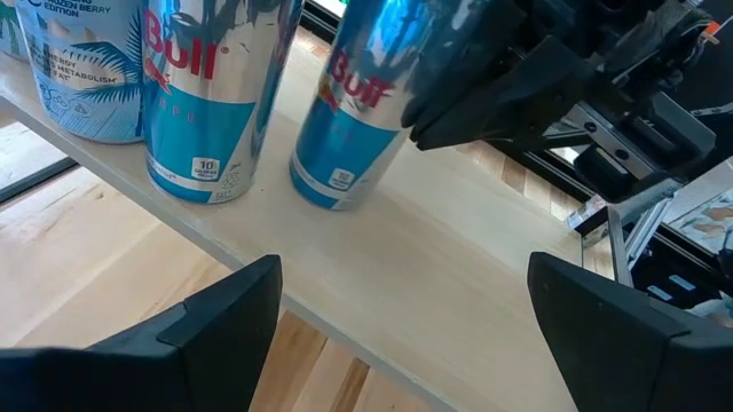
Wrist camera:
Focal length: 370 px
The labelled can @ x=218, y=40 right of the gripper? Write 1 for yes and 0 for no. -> 0
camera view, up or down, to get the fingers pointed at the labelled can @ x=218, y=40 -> Up
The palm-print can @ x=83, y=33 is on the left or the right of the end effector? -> Left
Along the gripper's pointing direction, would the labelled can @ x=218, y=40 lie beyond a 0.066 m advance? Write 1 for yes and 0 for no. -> 0
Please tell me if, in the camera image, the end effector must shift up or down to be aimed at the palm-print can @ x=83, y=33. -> Up
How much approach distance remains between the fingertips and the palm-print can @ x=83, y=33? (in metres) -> Approx. 0.058 m
